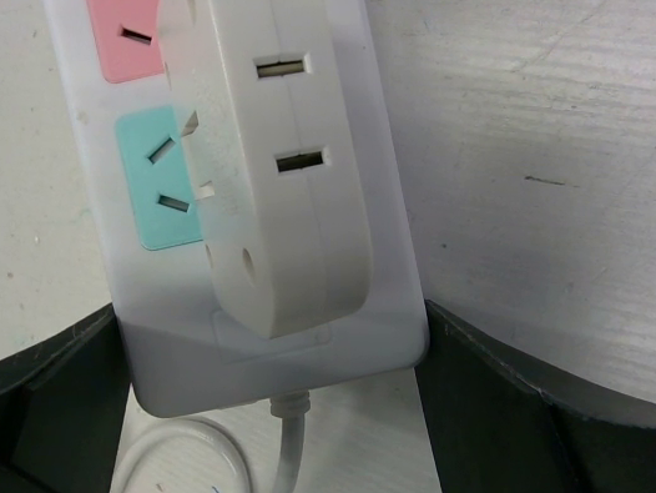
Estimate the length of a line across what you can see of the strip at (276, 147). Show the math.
Real span ≈ 7.5 cm
Endpoints: (89, 186), (388, 124)
Span in the image = √((388 − 89)² + (186 − 124)²) = 305 px
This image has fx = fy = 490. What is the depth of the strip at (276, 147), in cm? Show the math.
Depth = focal length × real span / span in the image = 490 × 7.5 / 305 = 12.0 cm
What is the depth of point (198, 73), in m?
0.091
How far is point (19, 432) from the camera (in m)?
0.079
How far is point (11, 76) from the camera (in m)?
0.212
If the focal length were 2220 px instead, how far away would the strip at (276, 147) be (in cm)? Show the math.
Depth = focal length × real span / span in the image = 2220 × 7.5 / 305 = 54.6 cm
